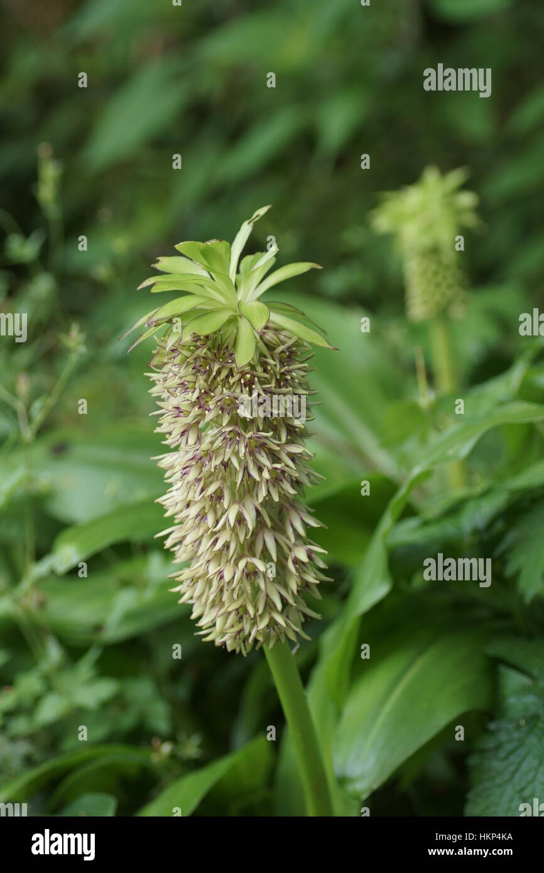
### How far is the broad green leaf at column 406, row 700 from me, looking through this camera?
Around 63.1 cm.

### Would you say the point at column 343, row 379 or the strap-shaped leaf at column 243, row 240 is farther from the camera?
The point at column 343, row 379.

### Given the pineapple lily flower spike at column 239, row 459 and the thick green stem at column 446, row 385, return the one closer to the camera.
The pineapple lily flower spike.

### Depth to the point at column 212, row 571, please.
Around 54.1 cm.

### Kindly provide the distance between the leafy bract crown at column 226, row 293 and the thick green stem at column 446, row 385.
Around 41.6 cm.

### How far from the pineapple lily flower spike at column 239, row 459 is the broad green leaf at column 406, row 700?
Around 17.9 cm.

